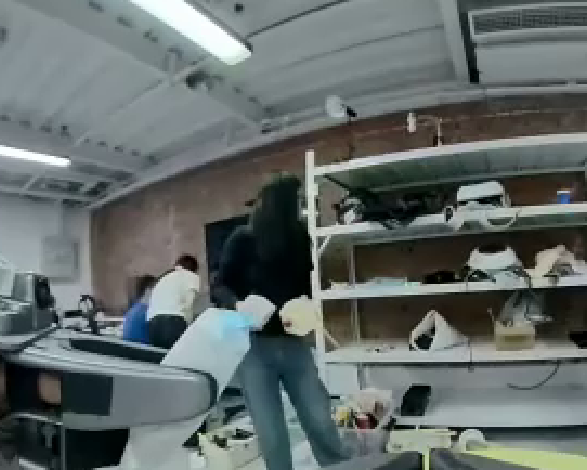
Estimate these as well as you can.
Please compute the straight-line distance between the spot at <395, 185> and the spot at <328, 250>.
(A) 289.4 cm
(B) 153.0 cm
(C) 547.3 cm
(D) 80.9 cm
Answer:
(D) 80.9 cm
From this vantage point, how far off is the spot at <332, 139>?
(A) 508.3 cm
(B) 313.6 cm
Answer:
(B) 313.6 cm
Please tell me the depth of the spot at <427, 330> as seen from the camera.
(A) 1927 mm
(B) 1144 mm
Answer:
(A) 1927 mm
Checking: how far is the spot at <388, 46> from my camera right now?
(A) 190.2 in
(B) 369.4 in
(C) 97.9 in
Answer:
(C) 97.9 in
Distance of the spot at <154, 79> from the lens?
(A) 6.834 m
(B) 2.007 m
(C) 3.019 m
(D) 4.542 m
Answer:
(C) 3.019 m
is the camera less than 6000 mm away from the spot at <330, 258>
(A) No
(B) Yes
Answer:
(B) Yes
